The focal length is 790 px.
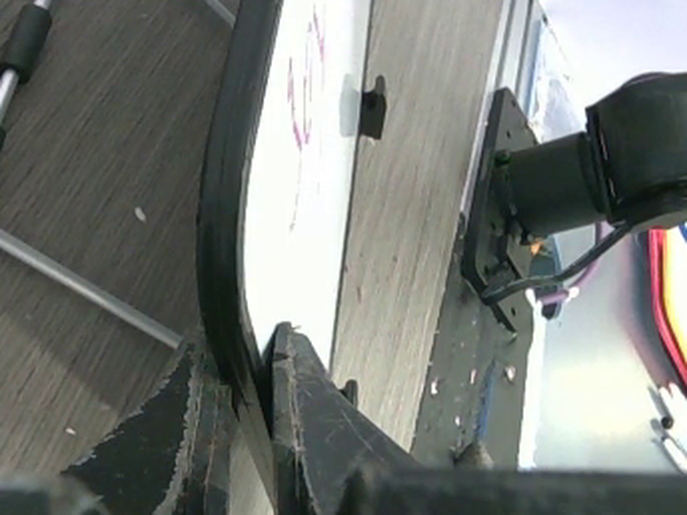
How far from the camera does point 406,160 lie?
453mm

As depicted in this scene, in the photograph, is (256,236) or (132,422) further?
(256,236)

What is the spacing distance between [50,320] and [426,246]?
0.861 feet

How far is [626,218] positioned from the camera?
0.50 metres

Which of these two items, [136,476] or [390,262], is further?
[390,262]

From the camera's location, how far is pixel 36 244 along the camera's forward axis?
0.749ft

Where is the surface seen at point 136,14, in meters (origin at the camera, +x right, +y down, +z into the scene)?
(-0.078, -0.092, 0.289)

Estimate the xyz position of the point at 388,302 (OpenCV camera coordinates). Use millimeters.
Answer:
(22, 22, 398)

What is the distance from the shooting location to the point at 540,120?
692 millimetres

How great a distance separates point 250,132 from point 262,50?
13 mm

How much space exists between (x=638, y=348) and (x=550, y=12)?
335mm

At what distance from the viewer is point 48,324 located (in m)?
0.23

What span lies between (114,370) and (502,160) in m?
0.37

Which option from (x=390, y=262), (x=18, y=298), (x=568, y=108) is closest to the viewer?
(x=18, y=298)

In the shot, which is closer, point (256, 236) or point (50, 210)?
point (256, 236)

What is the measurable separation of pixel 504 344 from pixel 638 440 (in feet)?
0.92

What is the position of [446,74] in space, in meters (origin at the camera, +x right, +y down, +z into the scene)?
(0.068, -0.124, 0.539)

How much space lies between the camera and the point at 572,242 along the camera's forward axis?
0.66 metres

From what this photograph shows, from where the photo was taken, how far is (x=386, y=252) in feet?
1.34

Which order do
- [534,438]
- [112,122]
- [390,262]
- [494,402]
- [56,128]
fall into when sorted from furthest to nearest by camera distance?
1. [534,438]
2. [494,402]
3. [390,262]
4. [112,122]
5. [56,128]

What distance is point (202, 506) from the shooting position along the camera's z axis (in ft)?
0.23

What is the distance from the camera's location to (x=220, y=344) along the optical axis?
0.11m

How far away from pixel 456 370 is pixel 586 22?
480 millimetres
